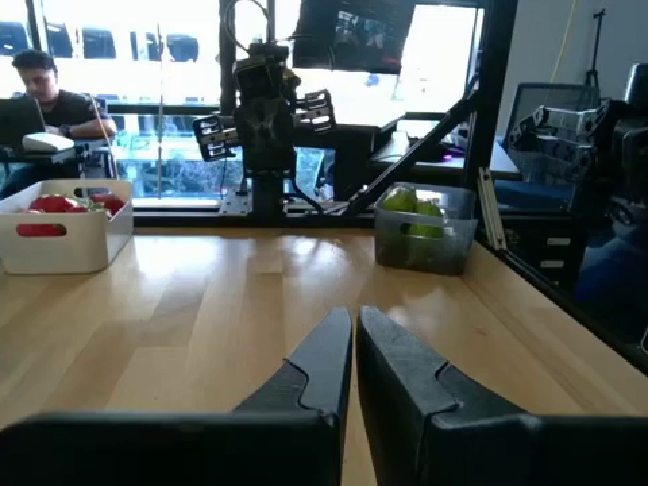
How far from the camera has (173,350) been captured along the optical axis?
0.41m

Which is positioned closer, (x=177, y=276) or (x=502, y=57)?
(x=177, y=276)

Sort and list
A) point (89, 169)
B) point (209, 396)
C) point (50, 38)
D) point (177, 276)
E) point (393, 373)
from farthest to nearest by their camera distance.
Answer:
point (50, 38) → point (89, 169) → point (177, 276) → point (209, 396) → point (393, 373)

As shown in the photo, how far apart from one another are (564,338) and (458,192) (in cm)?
34.2

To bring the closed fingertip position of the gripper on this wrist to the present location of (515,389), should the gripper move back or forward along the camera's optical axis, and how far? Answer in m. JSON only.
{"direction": "forward", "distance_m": 0.269}

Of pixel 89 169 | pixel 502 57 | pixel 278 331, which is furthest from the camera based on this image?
pixel 89 169

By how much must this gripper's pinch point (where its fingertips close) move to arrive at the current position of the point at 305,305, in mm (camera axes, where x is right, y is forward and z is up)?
(-30, 399, -53)

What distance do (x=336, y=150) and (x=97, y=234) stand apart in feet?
2.16

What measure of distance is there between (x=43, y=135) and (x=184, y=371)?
83.70 inches

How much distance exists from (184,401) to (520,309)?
1.285ft

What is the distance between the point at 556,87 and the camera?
2917 millimetres

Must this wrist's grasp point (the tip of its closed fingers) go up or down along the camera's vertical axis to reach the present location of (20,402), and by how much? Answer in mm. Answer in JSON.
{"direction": "down", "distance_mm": 105}

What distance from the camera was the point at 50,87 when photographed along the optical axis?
2.37m

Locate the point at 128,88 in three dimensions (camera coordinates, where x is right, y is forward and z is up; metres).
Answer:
(-1.485, 3.284, 1.175)

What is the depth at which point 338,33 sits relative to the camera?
3.716 ft

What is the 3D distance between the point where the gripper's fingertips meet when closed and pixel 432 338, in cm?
36.7

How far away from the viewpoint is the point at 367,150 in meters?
1.12

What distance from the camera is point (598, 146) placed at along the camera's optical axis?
0.68 meters

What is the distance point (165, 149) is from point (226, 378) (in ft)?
10.83

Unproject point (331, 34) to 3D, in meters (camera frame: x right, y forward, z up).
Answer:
(0.018, 1.112, 0.530)

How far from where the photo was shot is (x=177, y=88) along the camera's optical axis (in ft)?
10.93

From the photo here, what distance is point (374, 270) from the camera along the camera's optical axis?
2.012 feet

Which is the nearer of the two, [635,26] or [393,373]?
[393,373]

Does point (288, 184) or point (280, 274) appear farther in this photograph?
point (288, 184)

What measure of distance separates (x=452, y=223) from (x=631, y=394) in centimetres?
27.0

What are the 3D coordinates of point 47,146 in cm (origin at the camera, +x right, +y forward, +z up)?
(-125.2, 194.3, 43.8)

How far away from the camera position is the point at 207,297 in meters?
0.52
